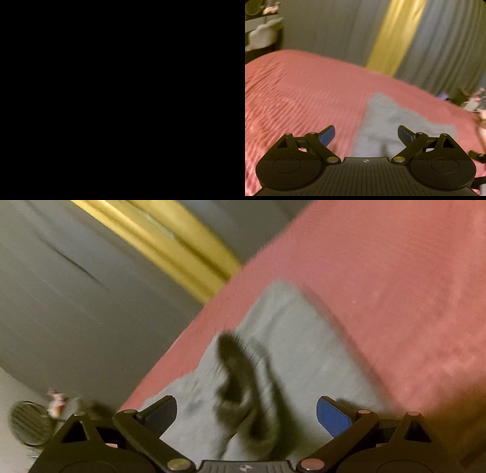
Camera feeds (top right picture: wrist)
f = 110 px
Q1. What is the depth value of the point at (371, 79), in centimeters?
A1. 50.1 centimeters

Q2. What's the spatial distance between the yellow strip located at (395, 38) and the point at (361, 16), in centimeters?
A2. 39.9 centimeters

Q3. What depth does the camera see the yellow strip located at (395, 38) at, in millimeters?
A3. 965 millimeters

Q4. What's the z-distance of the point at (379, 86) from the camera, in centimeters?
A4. 46.8 centimeters

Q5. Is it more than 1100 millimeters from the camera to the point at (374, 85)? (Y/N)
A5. N

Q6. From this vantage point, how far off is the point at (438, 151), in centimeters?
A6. 6.0 centimeters

